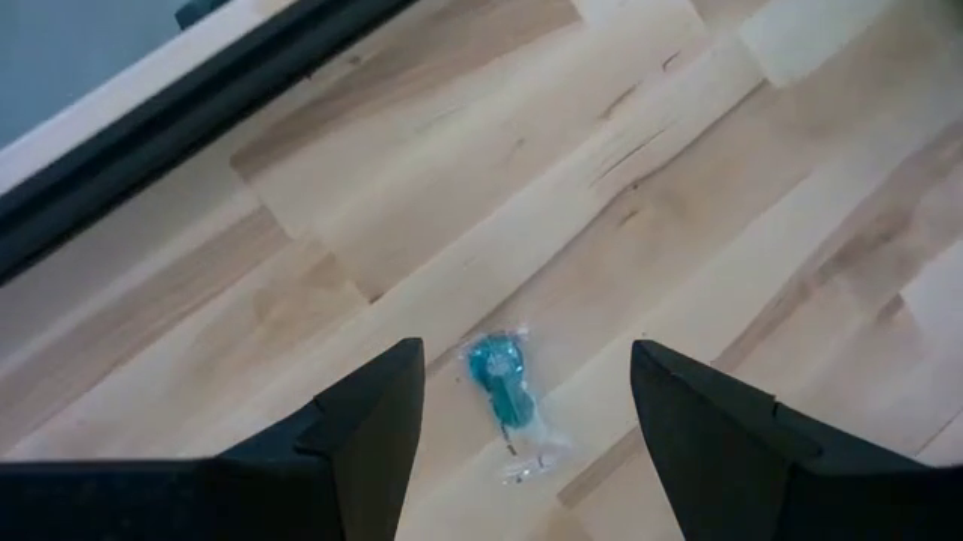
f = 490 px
Compute the distance between the fingertips and the teal wrapped candy located at x=500, y=389.
[a] 8.0 cm
[b] 12.4 cm
[c] 5.2 cm
b
